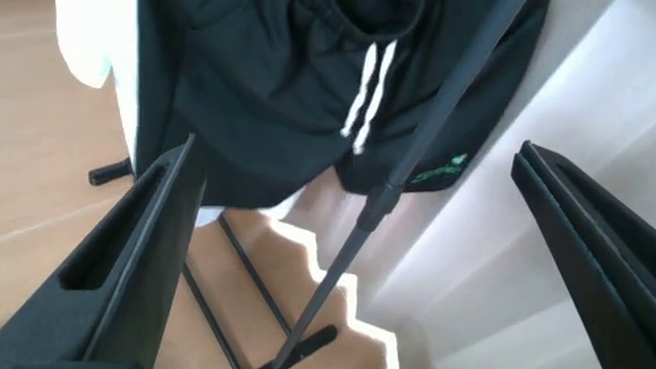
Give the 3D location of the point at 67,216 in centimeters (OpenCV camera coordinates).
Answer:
(-73.2, 9.0, 118.4)

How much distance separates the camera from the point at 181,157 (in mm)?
140

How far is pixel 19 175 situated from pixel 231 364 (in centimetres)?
81.8

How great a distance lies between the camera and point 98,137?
1.371 metres

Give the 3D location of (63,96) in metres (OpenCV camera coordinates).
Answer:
(-0.895, -0.297, 1.415)

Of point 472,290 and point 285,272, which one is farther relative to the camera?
point 285,272

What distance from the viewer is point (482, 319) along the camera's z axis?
845mm

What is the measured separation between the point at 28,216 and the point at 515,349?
124.7cm

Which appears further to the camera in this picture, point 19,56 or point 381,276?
point 19,56

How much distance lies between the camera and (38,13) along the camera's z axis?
159.5cm

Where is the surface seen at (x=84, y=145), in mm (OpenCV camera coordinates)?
(-776, -125, 1340)

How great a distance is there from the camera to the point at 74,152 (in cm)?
131.1

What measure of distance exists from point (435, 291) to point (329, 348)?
380 millimetres

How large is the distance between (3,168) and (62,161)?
149 mm

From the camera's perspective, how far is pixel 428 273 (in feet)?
2.970

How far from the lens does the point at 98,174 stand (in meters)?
1.283

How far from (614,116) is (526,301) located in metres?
0.365

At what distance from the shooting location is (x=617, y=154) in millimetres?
518

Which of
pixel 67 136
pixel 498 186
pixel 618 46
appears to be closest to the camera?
pixel 618 46

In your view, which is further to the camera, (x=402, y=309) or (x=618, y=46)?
(x=402, y=309)

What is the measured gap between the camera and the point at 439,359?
1.020m

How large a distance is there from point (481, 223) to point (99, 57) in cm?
65.5

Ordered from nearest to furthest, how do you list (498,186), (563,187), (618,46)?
(563,187), (618,46), (498,186)
